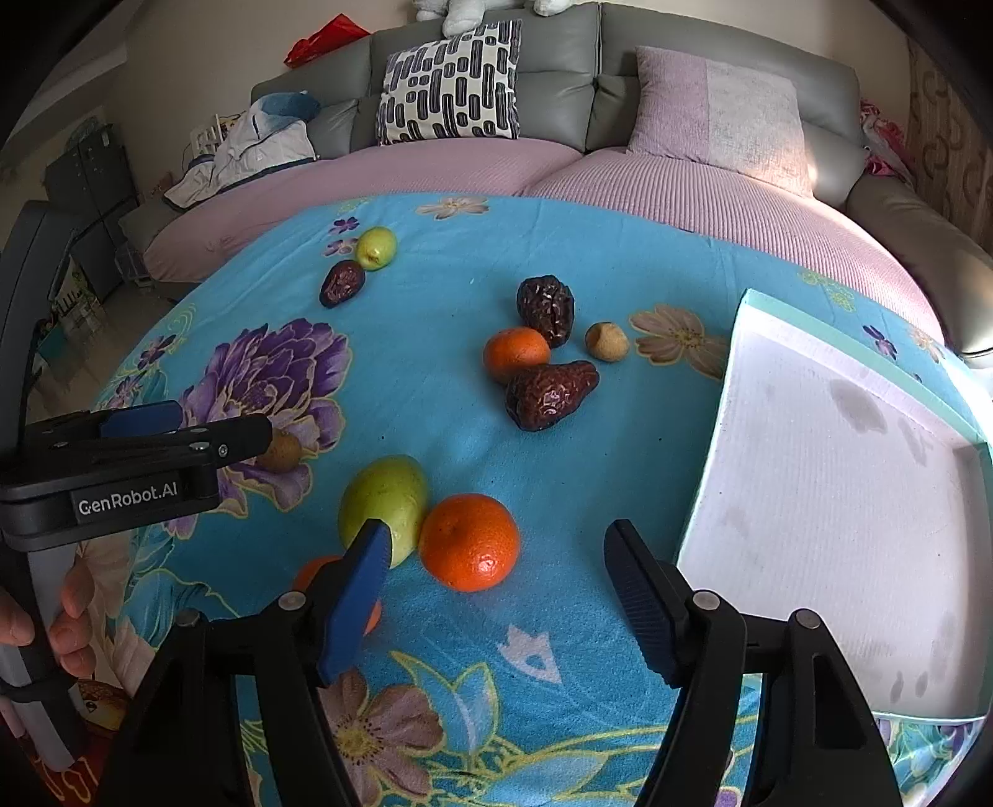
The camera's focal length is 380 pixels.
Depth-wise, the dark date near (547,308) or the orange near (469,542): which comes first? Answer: the orange
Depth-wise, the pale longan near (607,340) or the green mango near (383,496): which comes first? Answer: the green mango
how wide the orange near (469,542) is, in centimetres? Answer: around 4 centimetres
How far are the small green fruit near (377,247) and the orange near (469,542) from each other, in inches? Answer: around 11 inches
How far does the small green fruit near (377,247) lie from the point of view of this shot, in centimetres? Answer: around 31 centimetres
